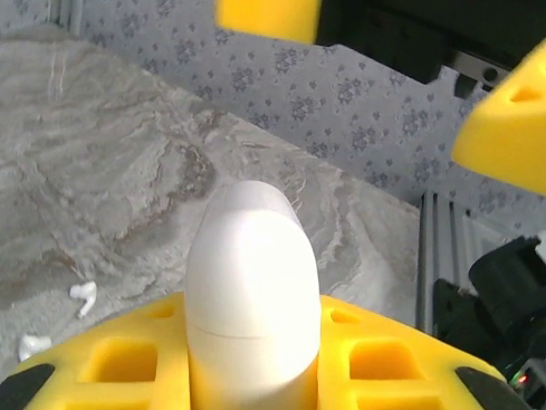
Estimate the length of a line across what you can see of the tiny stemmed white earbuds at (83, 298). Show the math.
Actual size ≈ 2.8 cm
Edge pixels: (83, 284), (83, 316)
Apparent size = 316 - 284 = 32 px
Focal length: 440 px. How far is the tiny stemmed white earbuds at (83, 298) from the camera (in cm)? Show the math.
Depth = focal length × actual size / apparent size = 440 × 2.8 / 32 = 38.5 cm
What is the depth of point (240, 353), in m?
0.058
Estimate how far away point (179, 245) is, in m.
0.468
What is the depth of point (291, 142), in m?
0.763
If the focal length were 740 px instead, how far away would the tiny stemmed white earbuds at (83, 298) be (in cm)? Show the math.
Depth = focal length × actual size / apparent size = 740 × 2.8 / 32 = 64.8 cm
